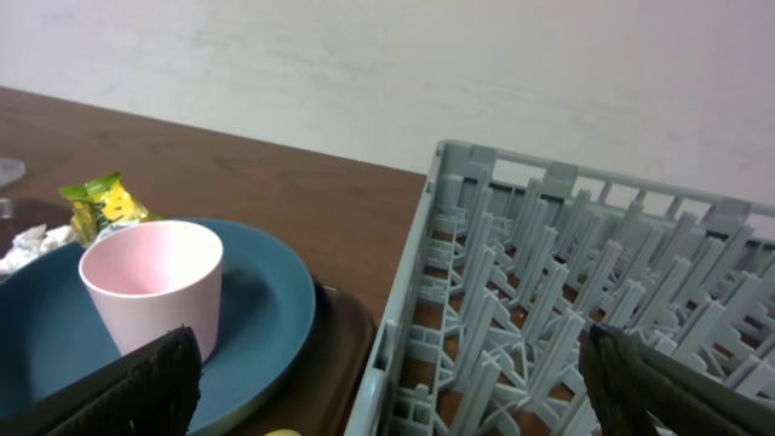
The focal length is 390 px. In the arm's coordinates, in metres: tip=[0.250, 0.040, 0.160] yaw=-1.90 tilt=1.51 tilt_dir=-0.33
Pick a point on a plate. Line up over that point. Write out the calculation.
Plate: at (57, 345)
Going straight down, the gripper lands: below the picture
Error right in the picture: about -0.203 m
Error up in the picture: about 0.118 m
Picture right, in the arm's axes = (cos(yaw), sin(yaw)) = (cos(-1.90), sin(-1.90)) = (-0.323, -0.946)
Picture up, in the arm's axes = (-sin(yaw), cos(yaw)) = (0.946, -0.323)
Move = error right * picture right + error up * picture up = -0.203 * (-0.323, -0.946) + 0.118 * (0.946, -0.323) = (0.177, 0.154) m
Goal = tip + move = (0.250, 0.040) + (0.177, 0.154) = (0.427, 0.194) m
Distance to move = sqrt(0.177^2 + 0.154^2) = 0.235 m
Already lined up (within 0.02 m)? 0.235 >= 0.02, so no
